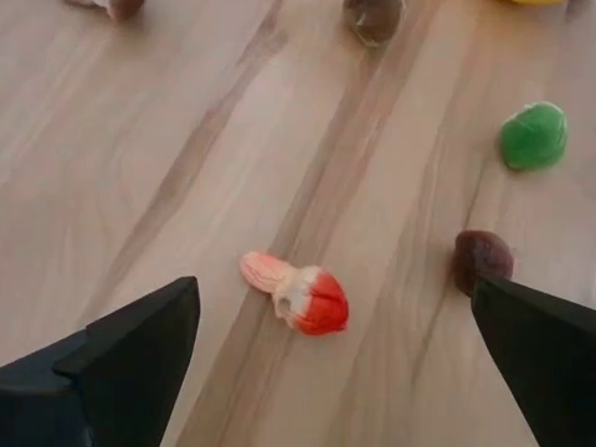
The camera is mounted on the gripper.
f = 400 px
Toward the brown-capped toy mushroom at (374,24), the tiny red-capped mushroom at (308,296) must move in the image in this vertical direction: up.
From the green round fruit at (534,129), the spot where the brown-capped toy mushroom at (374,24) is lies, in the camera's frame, 3 in left, 2 in up and 0 in forward.
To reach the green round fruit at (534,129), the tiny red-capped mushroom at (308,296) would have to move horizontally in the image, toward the right.
